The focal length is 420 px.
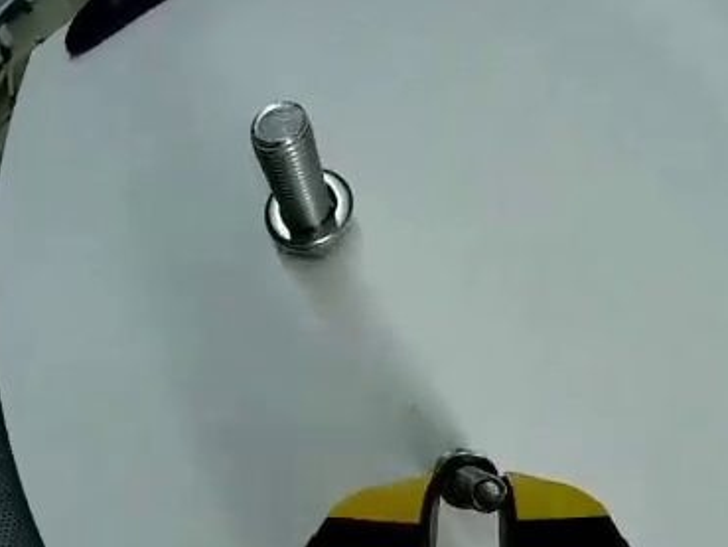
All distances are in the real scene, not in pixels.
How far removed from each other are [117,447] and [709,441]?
0.265 meters

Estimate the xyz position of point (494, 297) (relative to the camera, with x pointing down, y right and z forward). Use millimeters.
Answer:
(9, 52, 162)

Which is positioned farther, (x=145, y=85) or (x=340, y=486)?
(x=145, y=85)

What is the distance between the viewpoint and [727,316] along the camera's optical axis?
14.7 cm

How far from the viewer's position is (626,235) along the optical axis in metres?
0.168

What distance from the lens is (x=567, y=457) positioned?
0.135 meters

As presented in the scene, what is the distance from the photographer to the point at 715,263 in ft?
0.519

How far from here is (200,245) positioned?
0.184 m

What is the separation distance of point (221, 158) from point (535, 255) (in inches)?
6.30

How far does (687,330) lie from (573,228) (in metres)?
0.074

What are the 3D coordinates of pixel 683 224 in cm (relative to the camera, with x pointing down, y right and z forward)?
(-2.8, 16.2, 16.8)

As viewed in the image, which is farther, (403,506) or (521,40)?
(521,40)

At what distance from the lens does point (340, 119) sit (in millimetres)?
205

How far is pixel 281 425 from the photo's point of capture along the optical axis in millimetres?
151

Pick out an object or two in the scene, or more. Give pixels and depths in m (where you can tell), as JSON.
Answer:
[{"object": "white table", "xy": [622, 158], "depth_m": 0.186}, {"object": "small metal washer", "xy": [468, 484]}, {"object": "steel threaded stud", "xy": [296, 176], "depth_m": 0.134}]

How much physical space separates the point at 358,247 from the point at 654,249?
14.0 cm

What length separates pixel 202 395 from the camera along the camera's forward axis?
0.157m
